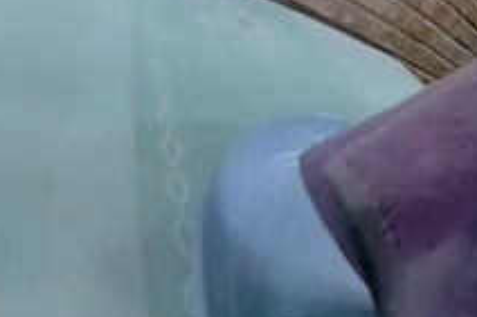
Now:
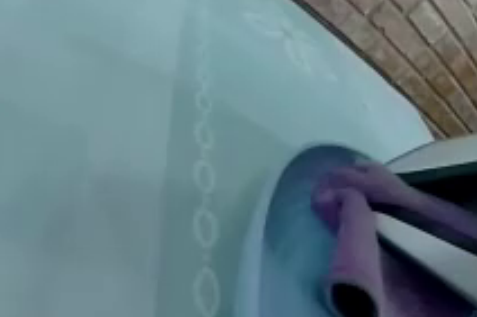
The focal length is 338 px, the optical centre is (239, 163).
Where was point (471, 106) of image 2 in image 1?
[454, 44]
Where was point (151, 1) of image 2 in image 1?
[98, 31]
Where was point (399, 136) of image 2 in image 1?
[386, 92]
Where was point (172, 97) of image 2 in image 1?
[132, 119]
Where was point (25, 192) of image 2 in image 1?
[5, 243]
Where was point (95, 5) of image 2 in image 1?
[42, 52]
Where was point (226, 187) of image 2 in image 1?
[202, 191]
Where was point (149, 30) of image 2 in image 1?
[99, 60]
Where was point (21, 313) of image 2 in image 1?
out of view
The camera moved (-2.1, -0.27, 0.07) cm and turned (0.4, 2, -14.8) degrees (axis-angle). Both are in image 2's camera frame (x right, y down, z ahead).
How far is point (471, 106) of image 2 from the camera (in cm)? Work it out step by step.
Same point in image 1: (454, 44)
Lens distortion: too large to triangulate
Depth ≈ 83.7 cm
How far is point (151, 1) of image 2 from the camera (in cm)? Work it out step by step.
Same point in image 1: (98, 31)
Lens distortion: too large to triangulate
Depth ≈ 23.1 cm
